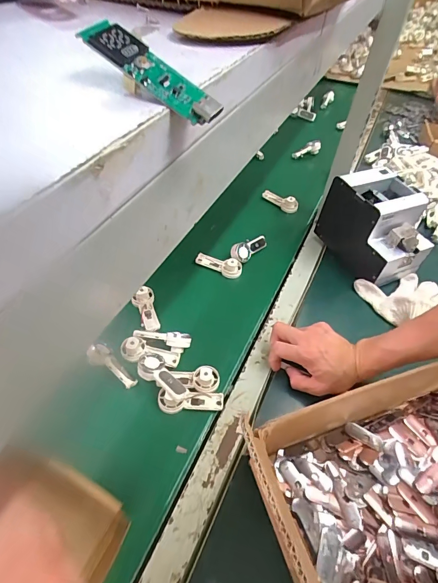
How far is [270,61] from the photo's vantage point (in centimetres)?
18.0

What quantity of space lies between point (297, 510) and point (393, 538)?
0.109m

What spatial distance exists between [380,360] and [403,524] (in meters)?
0.191

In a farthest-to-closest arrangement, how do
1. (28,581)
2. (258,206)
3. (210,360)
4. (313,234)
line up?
(258,206) → (313,234) → (210,360) → (28,581)

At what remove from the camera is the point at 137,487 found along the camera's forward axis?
455 mm

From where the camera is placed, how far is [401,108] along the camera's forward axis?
1.363m

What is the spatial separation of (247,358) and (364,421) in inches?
7.56

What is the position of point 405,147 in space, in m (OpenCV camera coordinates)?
(0.556, -0.430, 1.063)

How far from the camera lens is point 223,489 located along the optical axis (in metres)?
0.450

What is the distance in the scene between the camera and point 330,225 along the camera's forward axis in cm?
73.2

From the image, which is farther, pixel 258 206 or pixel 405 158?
pixel 405 158

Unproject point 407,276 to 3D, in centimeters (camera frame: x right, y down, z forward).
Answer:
(37.6, -3.0, 71.2)

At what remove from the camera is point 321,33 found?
262 mm

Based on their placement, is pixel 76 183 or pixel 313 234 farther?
pixel 313 234

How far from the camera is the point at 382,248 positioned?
2.138ft

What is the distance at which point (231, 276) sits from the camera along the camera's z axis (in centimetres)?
69.9

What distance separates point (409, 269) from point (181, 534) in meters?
0.598

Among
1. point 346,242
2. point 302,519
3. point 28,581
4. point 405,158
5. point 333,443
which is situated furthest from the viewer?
point 405,158

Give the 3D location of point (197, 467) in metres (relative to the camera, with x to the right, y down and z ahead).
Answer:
(-0.028, 0.230, 0.465)

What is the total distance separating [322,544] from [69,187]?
17.71 inches

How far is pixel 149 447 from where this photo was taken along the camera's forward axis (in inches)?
18.95

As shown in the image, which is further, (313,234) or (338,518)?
(313,234)

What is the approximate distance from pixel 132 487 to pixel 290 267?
488mm
